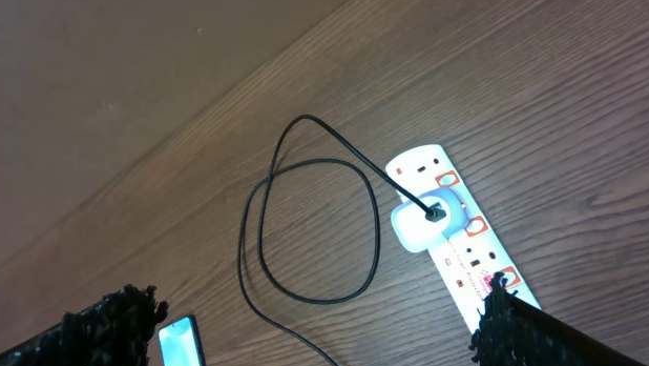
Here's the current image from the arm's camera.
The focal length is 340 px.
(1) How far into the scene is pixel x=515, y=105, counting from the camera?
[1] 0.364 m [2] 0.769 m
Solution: 1
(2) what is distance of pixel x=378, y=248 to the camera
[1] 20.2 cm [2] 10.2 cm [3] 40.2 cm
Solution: 3
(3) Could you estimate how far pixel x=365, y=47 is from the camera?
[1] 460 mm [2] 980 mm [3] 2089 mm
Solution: 1
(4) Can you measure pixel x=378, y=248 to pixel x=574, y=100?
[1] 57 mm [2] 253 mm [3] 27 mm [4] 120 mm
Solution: 2
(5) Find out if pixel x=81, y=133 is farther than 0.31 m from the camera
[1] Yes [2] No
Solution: 1
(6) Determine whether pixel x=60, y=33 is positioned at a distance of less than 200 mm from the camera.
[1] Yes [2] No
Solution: 2
